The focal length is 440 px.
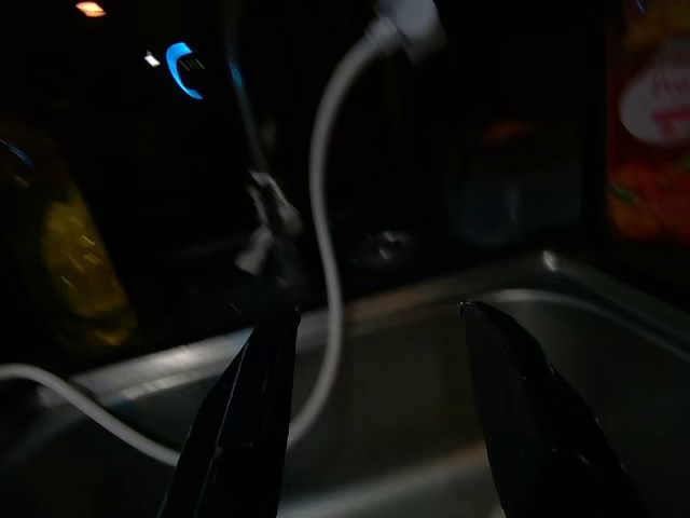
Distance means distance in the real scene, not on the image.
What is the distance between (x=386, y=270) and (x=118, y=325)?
27.0 centimetres

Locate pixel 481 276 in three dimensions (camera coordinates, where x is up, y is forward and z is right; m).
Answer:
(-0.025, 0.424, 0.135)

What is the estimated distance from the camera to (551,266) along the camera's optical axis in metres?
0.421

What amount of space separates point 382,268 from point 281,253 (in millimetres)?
106

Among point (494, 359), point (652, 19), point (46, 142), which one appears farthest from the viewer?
point (46, 142)

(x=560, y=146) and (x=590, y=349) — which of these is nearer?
(x=590, y=349)

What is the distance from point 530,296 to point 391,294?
12.8cm

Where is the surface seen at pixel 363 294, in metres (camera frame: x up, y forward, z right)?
(-0.042, 0.418, 0.020)

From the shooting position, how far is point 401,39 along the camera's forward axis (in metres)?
0.296

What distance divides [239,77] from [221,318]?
22.6cm

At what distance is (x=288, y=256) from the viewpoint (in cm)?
40.1

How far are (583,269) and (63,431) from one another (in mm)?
474

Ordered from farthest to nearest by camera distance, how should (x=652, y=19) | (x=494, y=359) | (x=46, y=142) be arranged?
1. (x=46, y=142)
2. (x=652, y=19)
3. (x=494, y=359)

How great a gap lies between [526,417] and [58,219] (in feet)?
1.437

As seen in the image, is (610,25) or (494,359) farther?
(610,25)

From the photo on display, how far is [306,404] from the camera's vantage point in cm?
40.3

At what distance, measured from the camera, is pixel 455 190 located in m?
0.444

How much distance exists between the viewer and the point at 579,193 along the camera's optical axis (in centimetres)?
44.1

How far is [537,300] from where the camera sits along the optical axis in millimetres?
395

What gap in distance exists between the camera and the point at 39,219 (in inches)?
15.56

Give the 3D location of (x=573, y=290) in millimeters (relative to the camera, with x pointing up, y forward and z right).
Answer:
(-36, 385, 205)

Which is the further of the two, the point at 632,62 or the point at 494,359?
the point at 632,62

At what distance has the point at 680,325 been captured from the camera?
0.299 meters
